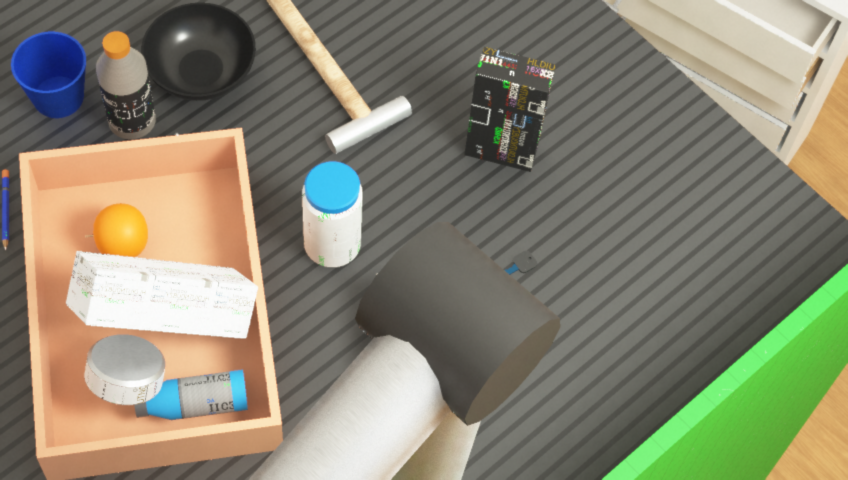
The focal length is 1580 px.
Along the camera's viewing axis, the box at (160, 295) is 1.72 metres out.
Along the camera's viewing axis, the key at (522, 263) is 1.90 metres out.
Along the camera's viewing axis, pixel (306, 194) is 1.77 metres out.
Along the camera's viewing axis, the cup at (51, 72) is 1.98 metres out.
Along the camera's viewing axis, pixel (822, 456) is 2.81 metres out.
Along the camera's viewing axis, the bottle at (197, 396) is 1.75 metres out.
